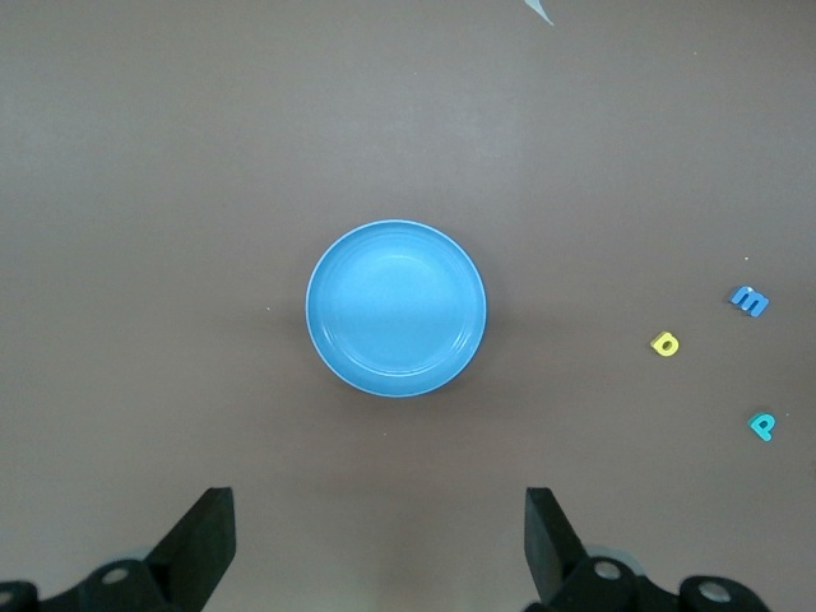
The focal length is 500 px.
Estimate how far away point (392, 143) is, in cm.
53.1
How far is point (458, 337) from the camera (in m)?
0.556
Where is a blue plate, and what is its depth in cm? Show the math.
Position in the image: (395, 296)
Opposite edges: (332, 244), (459, 371)
Size in the image = sqrt((459 - 332)^2 + (371 - 244)^2) = 180 px
Physical size: about 19.7 cm
Distance = focal length * physical size / size in the image = 500 * 19.7 / 180 = 54.7 cm
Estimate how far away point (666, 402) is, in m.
0.575
